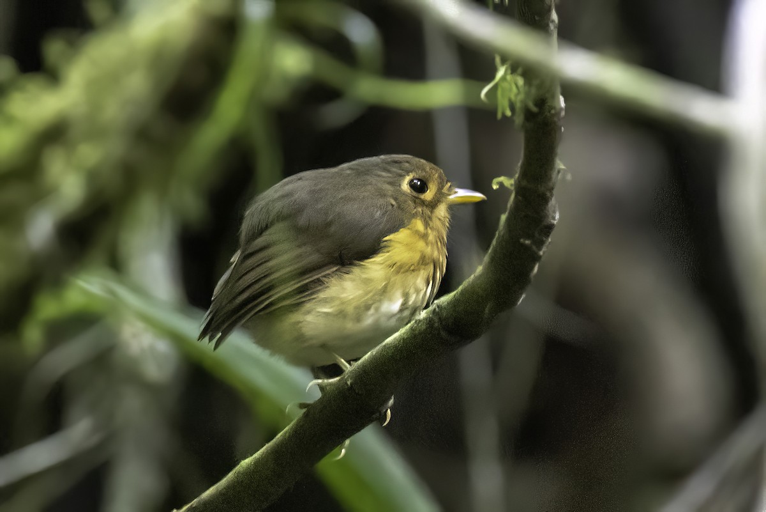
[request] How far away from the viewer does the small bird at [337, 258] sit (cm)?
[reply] 30.7 cm.
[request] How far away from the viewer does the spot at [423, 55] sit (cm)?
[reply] 32.4 cm.
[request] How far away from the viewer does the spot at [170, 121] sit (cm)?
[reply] 38.9 cm.
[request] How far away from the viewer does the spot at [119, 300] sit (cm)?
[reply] 37.1 cm.
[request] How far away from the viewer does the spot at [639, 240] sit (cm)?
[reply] 29.9 cm.
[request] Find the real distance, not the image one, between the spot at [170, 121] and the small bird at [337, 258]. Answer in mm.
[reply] 114 mm.
